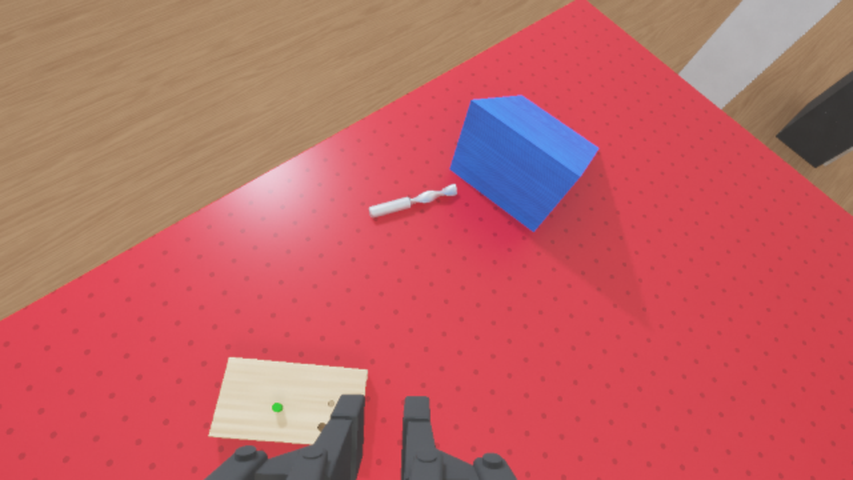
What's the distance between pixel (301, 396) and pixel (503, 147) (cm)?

24

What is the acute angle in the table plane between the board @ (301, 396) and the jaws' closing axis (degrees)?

3

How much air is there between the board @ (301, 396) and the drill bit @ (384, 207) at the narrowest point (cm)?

13

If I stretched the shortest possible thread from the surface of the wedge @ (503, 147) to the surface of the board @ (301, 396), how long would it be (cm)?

19

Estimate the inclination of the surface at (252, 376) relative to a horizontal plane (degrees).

0

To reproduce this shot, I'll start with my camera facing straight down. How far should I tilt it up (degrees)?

25

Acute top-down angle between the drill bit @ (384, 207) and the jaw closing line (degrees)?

22

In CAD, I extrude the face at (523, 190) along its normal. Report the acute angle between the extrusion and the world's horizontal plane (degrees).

0

